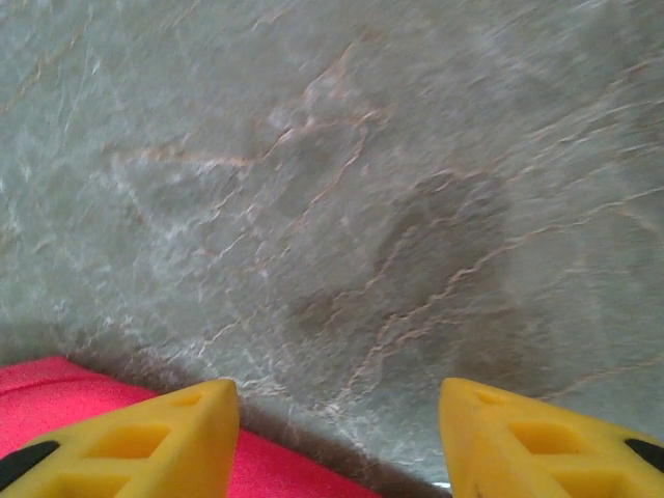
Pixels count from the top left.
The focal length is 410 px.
Prompt: Is the point at (527, 90) or is the point at (36, 279) the farther one from the camera?
Response: The point at (36, 279)

Prompt: Is the point at (575, 430) more in the foreground than the point at (616, 71)? Yes or no?
Response: Yes

Prompt: quick q: the point at (295, 230) under 20 centimetres from the cam? Yes or no?
Response: Yes

Prompt: Give the depth of the point at (28, 110) relative to the camera.
Response: Approximately 13.3 centimetres

Prompt: i need the depth for the point at (54, 17)
Response: Approximately 12.8 centimetres

